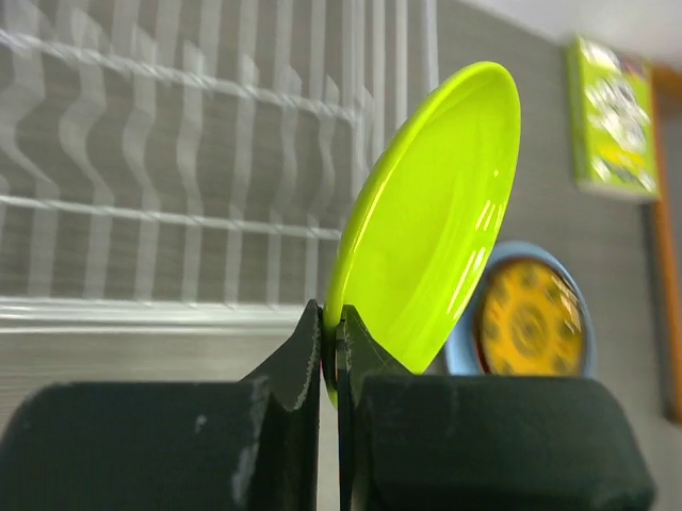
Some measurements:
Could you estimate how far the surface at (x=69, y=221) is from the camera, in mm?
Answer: Seen from the camera, the surface at (x=69, y=221) lies at a depth of 282 mm.
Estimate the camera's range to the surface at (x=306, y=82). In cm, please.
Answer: Along the camera's viewing axis, the surface at (x=306, y=82) is 37.5 cm out.
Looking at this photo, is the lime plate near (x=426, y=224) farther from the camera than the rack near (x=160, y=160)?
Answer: nope
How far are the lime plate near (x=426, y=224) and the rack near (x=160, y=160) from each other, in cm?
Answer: A string stretched from the lime plate near (x=426, y=224) to the rack near (x=160, y=160) would measure 22.2 cm.
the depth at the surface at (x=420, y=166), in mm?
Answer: From the viewpoint of this photo, the surface at (x=420, y=166) is 167 mm away.
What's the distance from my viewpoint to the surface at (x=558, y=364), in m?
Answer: The distance between the lens and the surface at (x=558, y=364) is 0.433 m.
